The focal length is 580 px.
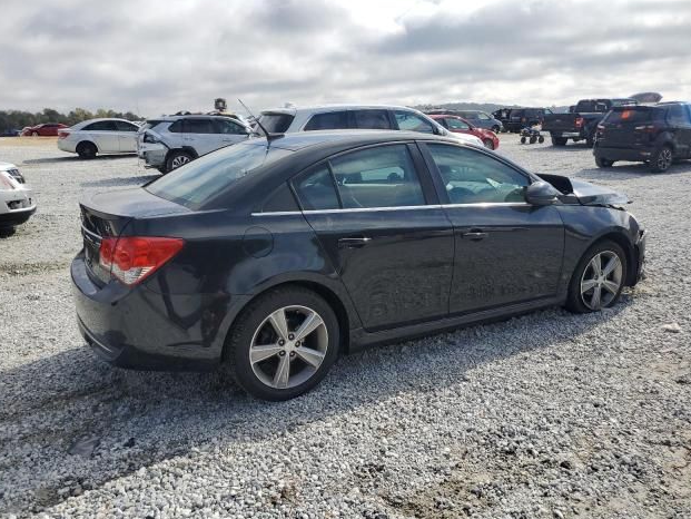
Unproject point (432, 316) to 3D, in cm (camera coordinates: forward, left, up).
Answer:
(401, -59, -39)

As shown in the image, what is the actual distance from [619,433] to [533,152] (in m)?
21.1

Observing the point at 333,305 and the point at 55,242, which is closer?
the point at 333,305

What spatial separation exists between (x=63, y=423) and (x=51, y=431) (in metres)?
0.09

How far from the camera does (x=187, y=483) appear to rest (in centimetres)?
277

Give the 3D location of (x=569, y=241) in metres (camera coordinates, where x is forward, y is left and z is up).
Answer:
(4.58, -1.75, 0.14)

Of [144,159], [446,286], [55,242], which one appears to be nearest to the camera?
[446,286]

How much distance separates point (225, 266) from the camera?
3190 millimetres

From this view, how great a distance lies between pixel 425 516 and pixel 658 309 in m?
3.47

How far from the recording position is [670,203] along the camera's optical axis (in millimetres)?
10469

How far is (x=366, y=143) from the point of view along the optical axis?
3910 mm

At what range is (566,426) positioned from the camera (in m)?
3.26

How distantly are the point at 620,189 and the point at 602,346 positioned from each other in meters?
9.19

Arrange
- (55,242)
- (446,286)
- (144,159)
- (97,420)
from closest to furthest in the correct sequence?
(97,420), (446,286), (55,242), (144,159)

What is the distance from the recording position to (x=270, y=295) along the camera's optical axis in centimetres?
333

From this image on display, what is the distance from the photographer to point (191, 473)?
285 cm

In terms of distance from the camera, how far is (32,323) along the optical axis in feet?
15.8

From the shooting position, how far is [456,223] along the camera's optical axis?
157 inches

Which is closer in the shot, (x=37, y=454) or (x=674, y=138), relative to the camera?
(x=37, y=454)

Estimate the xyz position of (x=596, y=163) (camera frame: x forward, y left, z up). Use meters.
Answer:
(16.16, -6.94, 2.66)

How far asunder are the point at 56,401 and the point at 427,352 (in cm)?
246

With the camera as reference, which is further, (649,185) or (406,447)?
(649,185)

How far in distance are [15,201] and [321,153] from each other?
563cm
